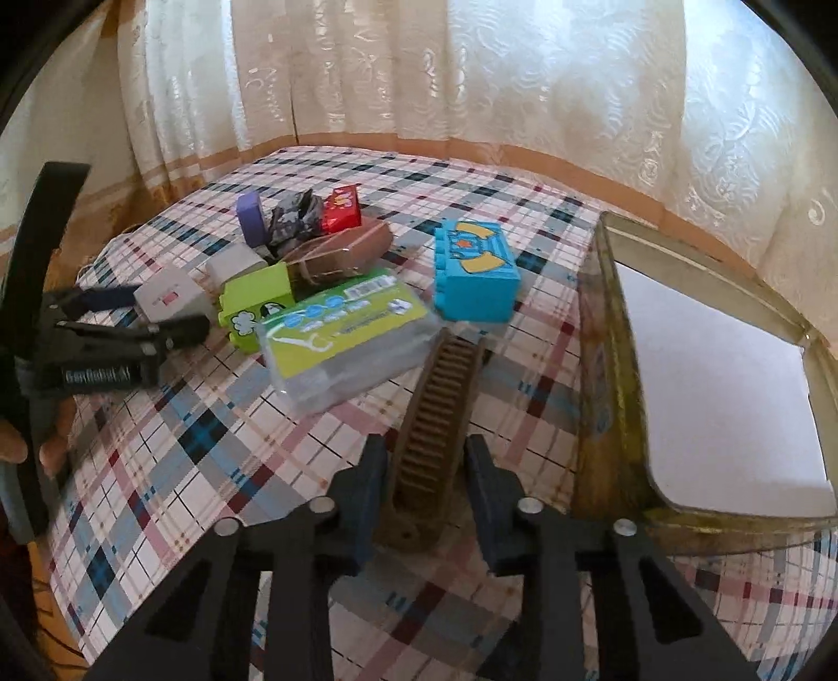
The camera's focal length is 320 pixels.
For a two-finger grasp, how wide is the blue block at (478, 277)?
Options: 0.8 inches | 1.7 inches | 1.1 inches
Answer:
1.7 inches
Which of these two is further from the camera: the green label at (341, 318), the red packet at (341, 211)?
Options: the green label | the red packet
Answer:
the red packet
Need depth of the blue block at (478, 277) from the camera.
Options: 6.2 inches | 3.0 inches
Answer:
6.2 inches
